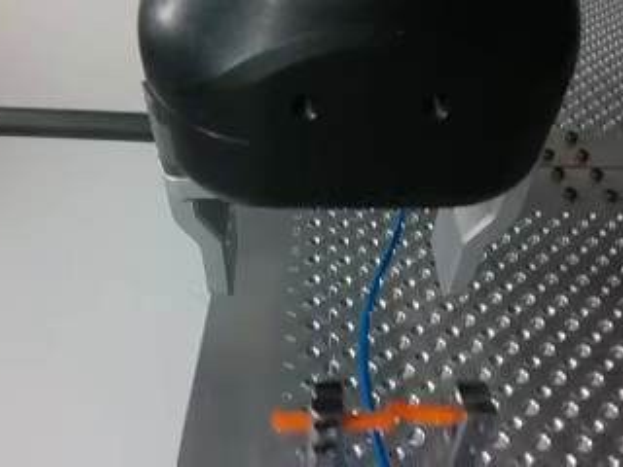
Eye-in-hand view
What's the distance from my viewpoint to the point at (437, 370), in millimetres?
Around 319 millimetres.
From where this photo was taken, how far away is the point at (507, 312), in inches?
Roughly 14.0 inches.
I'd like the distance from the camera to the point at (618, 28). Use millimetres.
Around 760 millimetres.
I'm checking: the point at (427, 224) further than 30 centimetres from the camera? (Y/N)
Y
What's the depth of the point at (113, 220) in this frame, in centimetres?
About 43.1 centimetres from the camera.
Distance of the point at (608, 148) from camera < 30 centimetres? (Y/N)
N
